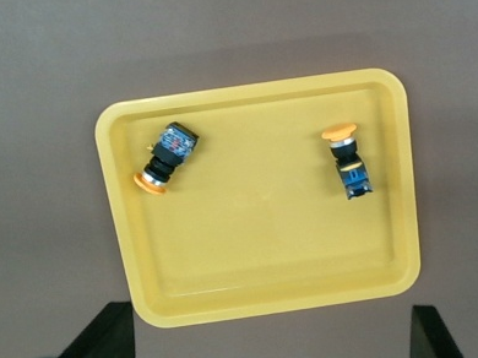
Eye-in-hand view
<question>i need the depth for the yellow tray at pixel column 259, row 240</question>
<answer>560 millimeters</answer>
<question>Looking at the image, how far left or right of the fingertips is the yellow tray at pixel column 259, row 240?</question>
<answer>45 millimeters left</answer>
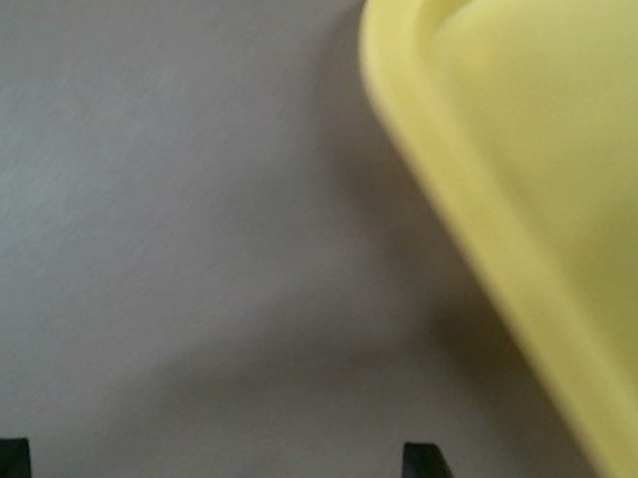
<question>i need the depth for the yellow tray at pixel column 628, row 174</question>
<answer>219 millimeters</answer>
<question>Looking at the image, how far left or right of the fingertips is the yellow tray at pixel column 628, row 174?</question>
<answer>125 millimeters right</answer>
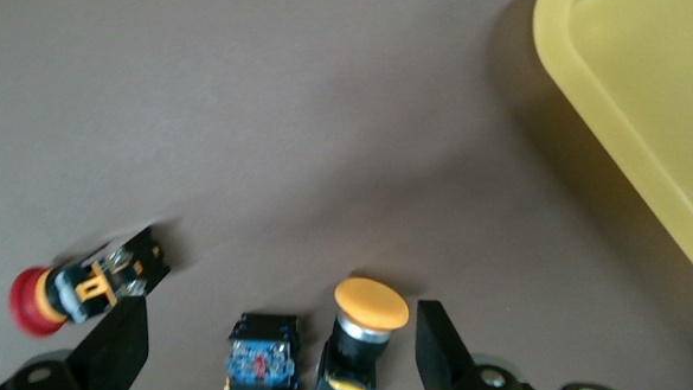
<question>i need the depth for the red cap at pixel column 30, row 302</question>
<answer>238 millimeters</answer>
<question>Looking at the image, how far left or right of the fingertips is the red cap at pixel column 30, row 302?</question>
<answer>139 millimeters left</answer>
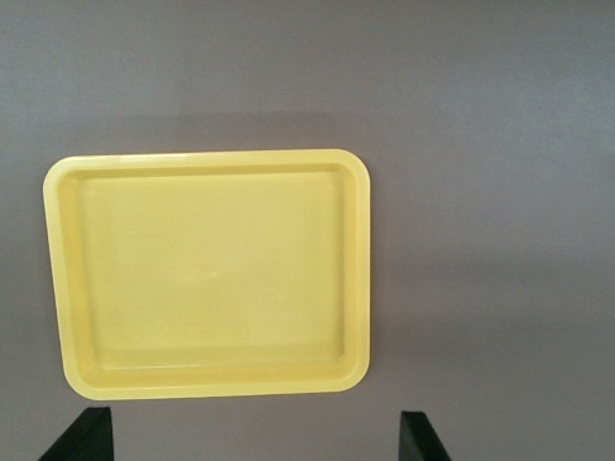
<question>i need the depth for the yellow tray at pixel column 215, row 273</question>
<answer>542 millimeters</answer>
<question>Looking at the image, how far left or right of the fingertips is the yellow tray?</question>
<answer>72 millimeters left</answer>
